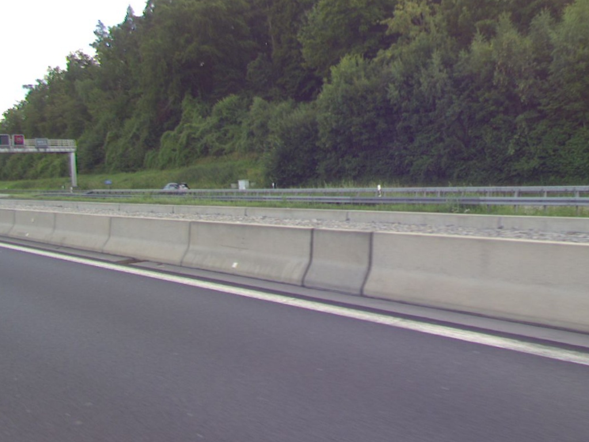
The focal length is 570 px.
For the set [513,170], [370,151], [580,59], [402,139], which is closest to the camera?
[580,59]

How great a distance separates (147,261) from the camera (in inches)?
481

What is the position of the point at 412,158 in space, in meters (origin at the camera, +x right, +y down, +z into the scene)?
(9.98, -5.14, 47.41)

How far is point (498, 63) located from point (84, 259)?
3408 cm

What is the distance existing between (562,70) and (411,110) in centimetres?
1261

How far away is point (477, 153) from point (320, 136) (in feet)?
55.2

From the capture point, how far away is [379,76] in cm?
4918

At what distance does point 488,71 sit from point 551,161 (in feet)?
26.0

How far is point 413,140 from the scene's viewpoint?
48.5 m

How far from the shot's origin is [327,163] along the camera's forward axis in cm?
5539

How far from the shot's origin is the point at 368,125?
160ft

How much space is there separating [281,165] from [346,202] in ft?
102

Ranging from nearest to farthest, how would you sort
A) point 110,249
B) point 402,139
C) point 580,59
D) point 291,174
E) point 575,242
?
point 575,242
point 110,249
point 580,59
point 402,139
point 291,174

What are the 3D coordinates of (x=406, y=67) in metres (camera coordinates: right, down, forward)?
(9.95, -13.20, 49.42)

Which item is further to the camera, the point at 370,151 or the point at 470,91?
the point at 370,151

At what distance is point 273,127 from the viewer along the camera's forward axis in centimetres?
7080

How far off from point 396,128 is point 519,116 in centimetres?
1132

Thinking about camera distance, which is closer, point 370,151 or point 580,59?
point 580,59

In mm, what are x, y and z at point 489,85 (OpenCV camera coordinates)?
(14550, -9815, 40928)

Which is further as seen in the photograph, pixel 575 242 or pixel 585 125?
pixel 585 125

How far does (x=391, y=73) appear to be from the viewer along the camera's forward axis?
155 feet

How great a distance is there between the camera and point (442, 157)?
45147 millimetres

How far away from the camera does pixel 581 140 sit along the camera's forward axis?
122 ft
